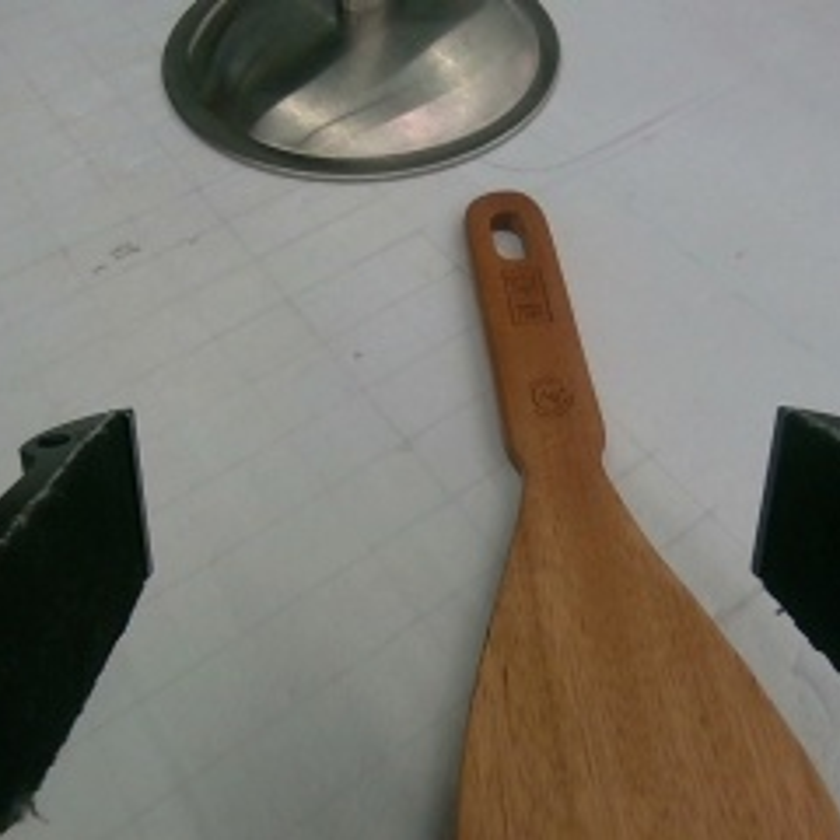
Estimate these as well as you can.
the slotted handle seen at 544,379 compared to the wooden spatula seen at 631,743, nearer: The wooden spatula
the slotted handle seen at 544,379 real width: 24 millimeters
